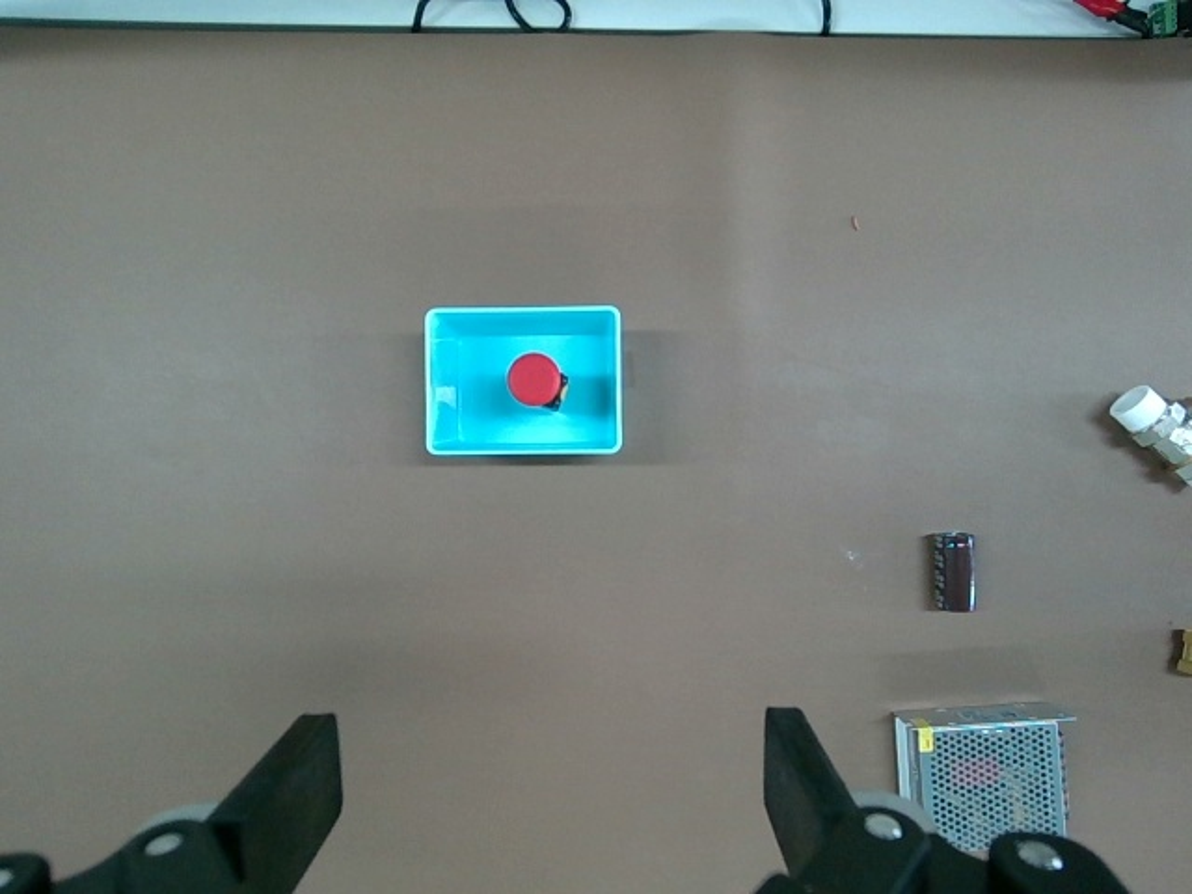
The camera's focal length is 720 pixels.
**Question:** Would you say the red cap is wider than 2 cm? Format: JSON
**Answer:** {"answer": true}

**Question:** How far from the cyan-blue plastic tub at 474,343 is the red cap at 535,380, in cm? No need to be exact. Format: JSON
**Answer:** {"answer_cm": 11}

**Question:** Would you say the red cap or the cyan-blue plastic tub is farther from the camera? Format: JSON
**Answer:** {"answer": "cyan-blue plastic tub"}

